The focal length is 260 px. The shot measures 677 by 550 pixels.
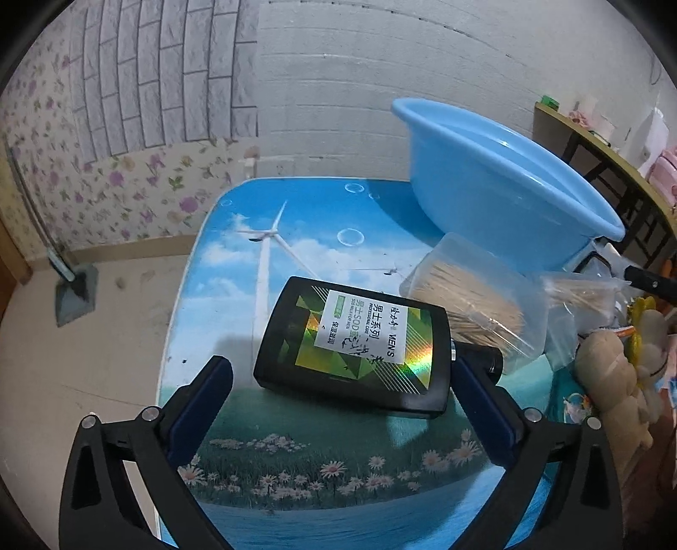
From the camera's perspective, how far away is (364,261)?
0.602 ft

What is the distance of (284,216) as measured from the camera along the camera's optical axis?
211 millimetres

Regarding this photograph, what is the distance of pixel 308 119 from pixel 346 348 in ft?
2.261

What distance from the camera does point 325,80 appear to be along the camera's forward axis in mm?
518

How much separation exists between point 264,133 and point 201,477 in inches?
29.50

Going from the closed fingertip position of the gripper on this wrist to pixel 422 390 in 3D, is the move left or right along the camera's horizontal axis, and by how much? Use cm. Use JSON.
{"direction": "right", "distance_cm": 3.6}

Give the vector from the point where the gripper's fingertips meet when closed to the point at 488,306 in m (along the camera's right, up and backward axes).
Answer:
(0.095, 0.020, -0.016)

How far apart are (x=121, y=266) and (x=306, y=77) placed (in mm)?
1010

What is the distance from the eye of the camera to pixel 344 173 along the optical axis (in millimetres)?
755

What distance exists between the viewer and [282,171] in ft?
2.354

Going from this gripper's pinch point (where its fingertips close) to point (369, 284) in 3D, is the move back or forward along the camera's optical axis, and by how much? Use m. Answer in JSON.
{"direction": "forward", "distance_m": 0.040}

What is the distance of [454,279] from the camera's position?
0.157 meters

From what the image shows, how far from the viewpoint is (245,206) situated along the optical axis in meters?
0.218

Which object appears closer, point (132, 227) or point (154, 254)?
point (132, 227)

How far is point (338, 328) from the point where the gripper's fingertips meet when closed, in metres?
0.019

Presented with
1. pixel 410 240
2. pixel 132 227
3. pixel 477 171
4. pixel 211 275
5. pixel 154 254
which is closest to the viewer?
pixel 477 171

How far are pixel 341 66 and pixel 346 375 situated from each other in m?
0.705

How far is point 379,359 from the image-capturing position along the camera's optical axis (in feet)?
0.364

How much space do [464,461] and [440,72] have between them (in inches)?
32.21

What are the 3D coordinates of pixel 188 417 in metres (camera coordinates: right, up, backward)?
(-0.050, -0.045, -0.067)

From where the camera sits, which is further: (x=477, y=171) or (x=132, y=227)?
(x=132, y=227)

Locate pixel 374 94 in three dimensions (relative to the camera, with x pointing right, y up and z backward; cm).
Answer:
(9.3, 50.8, -56.2)

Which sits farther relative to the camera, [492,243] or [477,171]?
[492,243]

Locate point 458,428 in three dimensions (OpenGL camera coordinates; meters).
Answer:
(0.061, -0.076, -0.110)

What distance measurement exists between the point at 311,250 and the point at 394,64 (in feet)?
2.131

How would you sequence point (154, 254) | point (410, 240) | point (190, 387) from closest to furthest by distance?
point (190, 387) < point (410, 240) < point (154, 254)

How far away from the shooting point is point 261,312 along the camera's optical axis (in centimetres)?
14.7
